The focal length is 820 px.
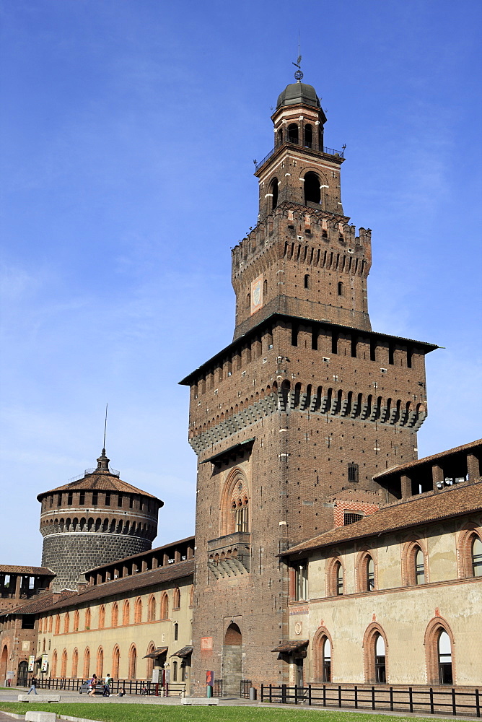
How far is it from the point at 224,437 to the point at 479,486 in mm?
18313

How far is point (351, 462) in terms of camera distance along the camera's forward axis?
1729 inches

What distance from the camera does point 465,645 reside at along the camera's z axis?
1152 inches

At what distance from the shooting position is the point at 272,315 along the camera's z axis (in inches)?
1727

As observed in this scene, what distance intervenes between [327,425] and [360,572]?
1026 cm

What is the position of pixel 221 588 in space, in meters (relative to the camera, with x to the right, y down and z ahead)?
(-1.11, 12.70, 46.06)

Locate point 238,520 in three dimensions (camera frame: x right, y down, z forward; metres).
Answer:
(-0.14, 9.02, 46.69)

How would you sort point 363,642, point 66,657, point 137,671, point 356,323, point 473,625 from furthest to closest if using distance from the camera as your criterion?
1. point 66,657
2. point 137,671
3. point 356,323
4. point 363,642
5. point 473,625

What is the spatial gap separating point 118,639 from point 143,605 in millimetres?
5097

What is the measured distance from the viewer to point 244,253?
5356cm

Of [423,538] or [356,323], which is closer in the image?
[423,538]

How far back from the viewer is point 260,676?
40281mm

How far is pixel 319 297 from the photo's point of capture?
48906 millimetres

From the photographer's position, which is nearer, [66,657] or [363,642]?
[363,642]

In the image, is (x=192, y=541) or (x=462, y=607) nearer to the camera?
(x=462, y=607)

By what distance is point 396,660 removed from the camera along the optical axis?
32.4m

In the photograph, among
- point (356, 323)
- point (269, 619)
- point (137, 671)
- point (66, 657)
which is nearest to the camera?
point (269, 619)

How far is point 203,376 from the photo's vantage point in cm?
5328

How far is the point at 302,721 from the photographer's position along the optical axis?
72.0 ft

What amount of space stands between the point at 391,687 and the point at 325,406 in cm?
1678

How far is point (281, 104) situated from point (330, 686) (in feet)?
122

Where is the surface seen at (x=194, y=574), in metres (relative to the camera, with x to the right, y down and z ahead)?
(-2.86, 13.11, 50.62)

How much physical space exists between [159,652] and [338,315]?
25490 millimetres
